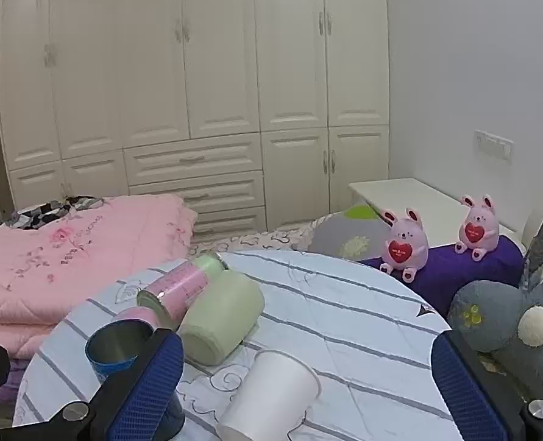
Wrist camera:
the tin at column 119, row 348 depth estimate (feet): 1.0
line length the tin at column 119, row 348 to the surface at column 78, row 67 (feet): 6.6
front-most of the surface at column 78, row 67, the surface at column 234, row 313: surface at column 234, row 313
camera depth of the surface at column 389, row 60 (feet): 6.8
camera depth of the surface at column 66, row 3 (feet): 5.4
depth at the surface at column 252, row 27 (feet): 6.2
